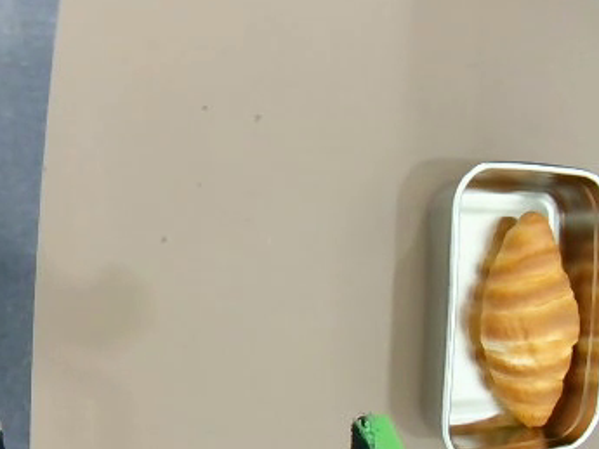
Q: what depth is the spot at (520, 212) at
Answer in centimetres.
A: 44.0
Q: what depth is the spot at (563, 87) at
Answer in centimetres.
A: 45.7
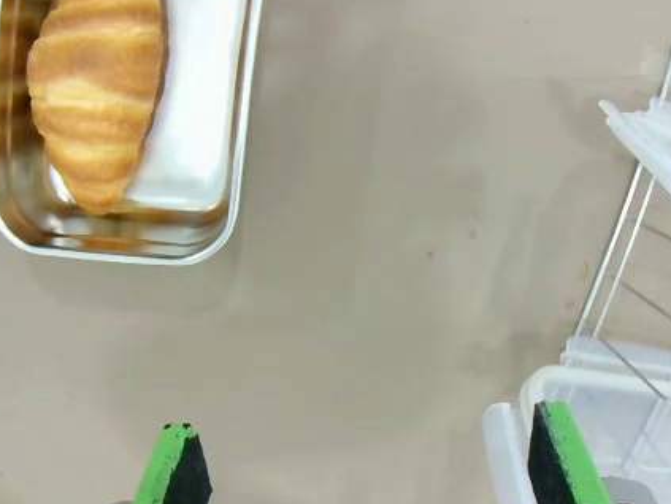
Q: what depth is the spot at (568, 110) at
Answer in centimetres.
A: 29.7
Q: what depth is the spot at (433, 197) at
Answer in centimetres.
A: 30.9
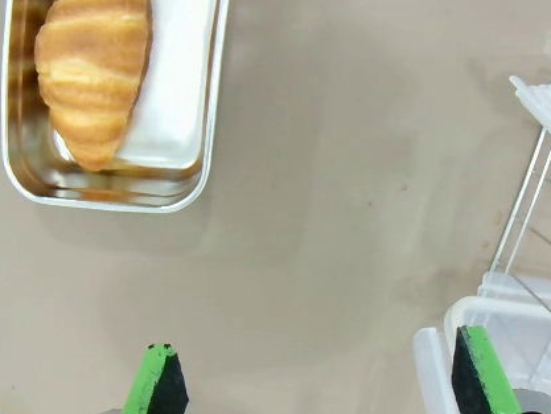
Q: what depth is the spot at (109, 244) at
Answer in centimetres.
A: 32.7
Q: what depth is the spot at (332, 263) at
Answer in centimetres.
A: 33.0
